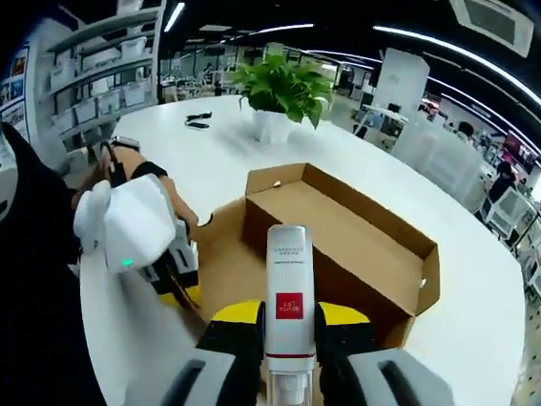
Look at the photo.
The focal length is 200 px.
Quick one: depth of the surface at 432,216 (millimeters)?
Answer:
487 mm
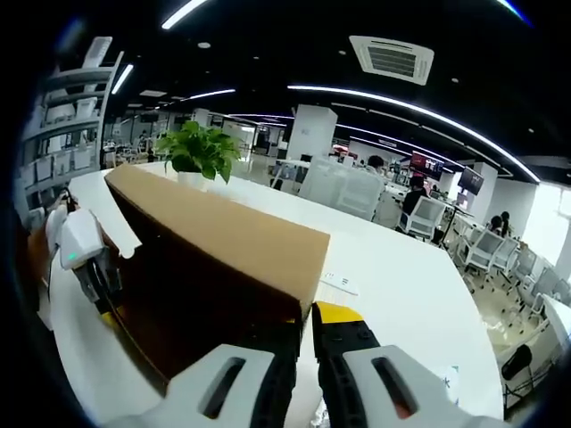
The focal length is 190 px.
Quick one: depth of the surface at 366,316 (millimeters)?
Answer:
338 mm
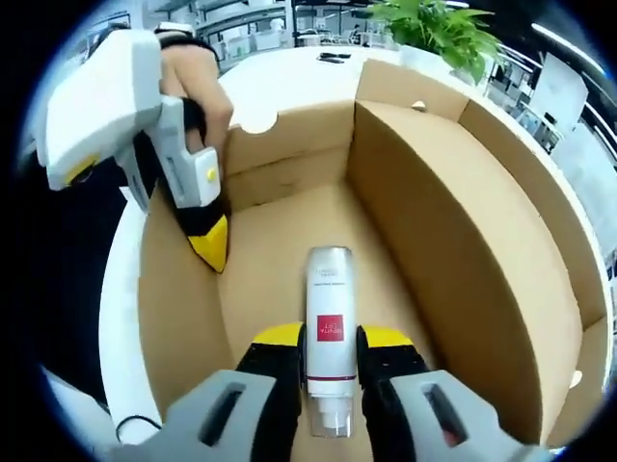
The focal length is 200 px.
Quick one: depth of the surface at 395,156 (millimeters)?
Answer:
122 mm
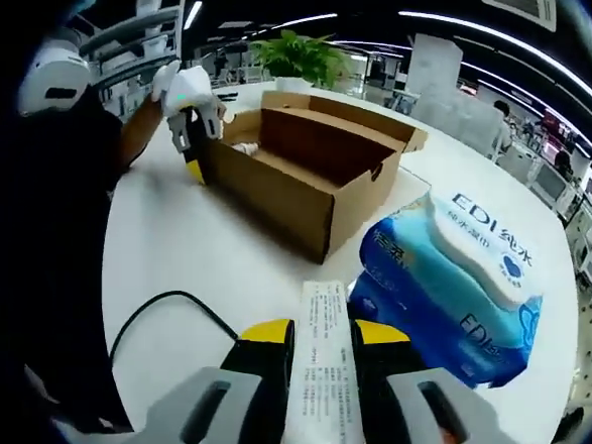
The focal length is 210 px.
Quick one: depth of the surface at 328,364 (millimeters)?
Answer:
76 mm
